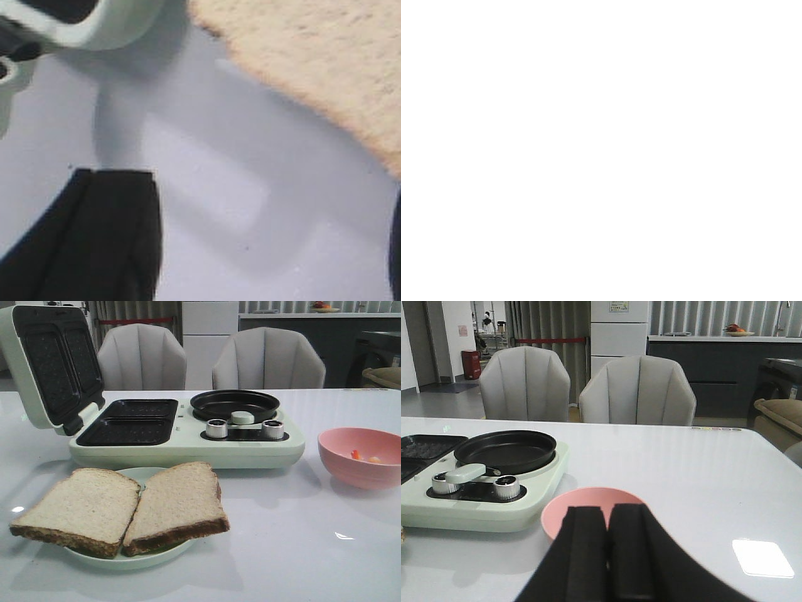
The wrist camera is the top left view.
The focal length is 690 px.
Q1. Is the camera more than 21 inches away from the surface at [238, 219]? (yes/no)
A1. No.

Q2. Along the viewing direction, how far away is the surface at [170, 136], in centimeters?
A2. 34.8 centimeters.

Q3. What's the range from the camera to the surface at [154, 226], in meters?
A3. 0.110 meters.

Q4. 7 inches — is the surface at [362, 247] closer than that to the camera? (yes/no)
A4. No.

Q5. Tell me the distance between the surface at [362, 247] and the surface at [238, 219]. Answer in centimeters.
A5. 6.6 centimeters.

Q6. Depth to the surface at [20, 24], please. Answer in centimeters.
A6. 33.8 centimeters.

